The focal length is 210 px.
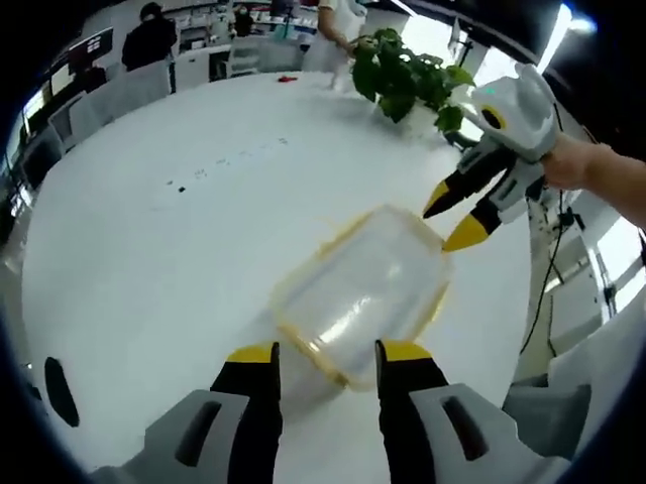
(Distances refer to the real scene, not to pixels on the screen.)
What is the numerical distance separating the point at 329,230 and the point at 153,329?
9.74 inches

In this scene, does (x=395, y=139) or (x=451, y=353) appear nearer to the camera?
(x=451, y=353)

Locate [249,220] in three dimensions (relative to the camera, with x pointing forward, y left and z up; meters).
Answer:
(0.260, 0.100, 0.029)

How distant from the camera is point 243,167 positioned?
312mm

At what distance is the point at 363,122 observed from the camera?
0.517 m

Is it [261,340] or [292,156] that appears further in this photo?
[292,156]

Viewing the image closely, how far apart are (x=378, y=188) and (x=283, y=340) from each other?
28.2 cm

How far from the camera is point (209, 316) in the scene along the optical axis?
185 mm

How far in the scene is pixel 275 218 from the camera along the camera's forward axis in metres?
0.270

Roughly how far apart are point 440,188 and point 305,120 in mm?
374

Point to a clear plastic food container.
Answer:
(361, 286)

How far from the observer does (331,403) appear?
6.49 inches

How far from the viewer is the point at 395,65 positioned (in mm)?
359

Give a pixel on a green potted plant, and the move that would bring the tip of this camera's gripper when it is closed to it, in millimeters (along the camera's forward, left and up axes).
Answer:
(409, 75), offset (234, -191, 441)

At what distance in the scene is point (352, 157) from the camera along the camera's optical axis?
1.289 ft

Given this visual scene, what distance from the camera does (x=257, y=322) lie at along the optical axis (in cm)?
19.6

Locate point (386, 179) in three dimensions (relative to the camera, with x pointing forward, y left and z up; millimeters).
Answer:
(375, -106, 116)

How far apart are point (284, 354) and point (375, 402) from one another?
0.355 feet

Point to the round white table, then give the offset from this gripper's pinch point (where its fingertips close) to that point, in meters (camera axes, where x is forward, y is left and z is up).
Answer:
[182, 242], offset (0.095, 0.176, 0.051)

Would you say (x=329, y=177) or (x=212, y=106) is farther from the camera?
(x=212, y=106)
